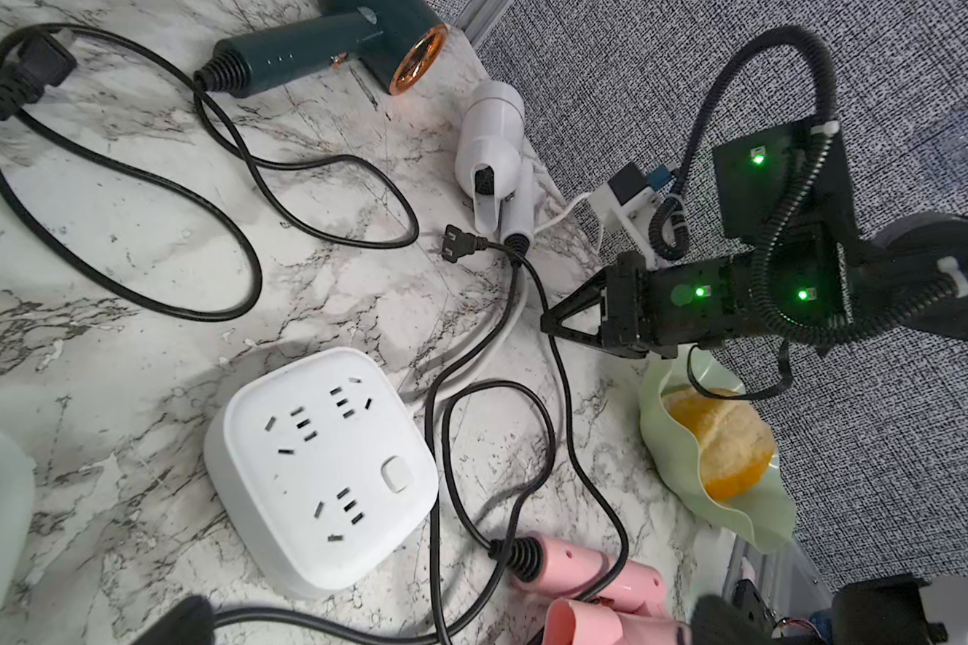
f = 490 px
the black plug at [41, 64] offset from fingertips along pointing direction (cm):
20.1
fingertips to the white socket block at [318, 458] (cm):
13.7
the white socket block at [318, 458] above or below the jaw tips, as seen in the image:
above
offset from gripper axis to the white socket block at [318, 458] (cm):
left: 5.6 / down: 5.6
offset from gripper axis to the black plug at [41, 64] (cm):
left: 19.0 / up: 9.3
